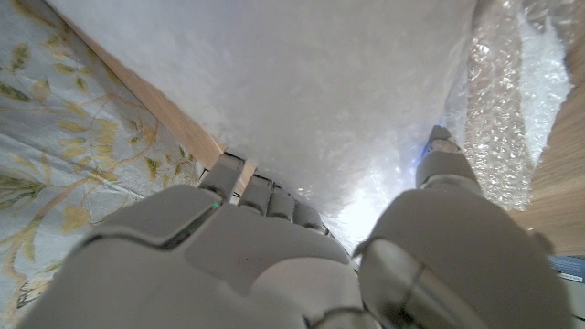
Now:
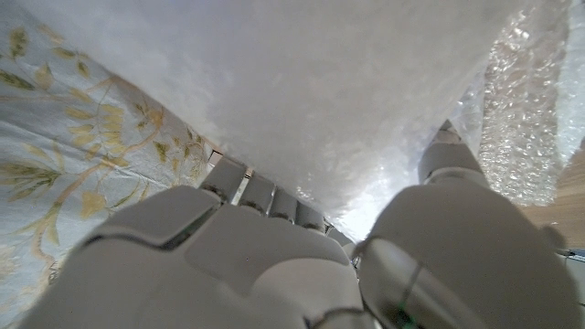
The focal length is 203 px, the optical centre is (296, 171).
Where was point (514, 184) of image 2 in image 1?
[494, 188]
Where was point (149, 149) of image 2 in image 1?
[140, 164]
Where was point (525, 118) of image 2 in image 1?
[496, 122]
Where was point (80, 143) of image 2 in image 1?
[70, 155]
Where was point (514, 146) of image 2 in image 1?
[489, 151]
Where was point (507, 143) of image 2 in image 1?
[483, 148]
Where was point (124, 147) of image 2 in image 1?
[115, 161]
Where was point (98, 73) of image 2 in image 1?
[95, 89]
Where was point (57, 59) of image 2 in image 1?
[56, 74]
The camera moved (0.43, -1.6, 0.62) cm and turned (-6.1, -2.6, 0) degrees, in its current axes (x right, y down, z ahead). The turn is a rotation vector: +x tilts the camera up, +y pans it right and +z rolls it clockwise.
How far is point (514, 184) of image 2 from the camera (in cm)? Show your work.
Match in image 1: (494, 188)
Lens distortion: small
With the camera's turn undone = (494, 188) rotated by (6.1, 2.6, 0) degrees = (512, 167)
Shift in y = 167 - 184 = -17 px
Pixels from centre = 167 - 171 = -4 px
Depth = (focal length * move down - pixels from centre * move ahead) / shift = (203 * (-1.6) - (-4) * 0.62) / (-17) = (-324.8 - (-2.48)) / (-17) = -322.32 / (-17) = 19.0 cm
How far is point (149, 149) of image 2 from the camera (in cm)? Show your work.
Match in image 1: (140, 164)
Lens distortion: small
With the camera's turn undone = (140, 164) rotated by (6.1, 2.6, 0) degrees = (153, 143)
Shift in y = 143 - 149 = -6 px, too small to triangulate
Depth ~ 43.8 cm
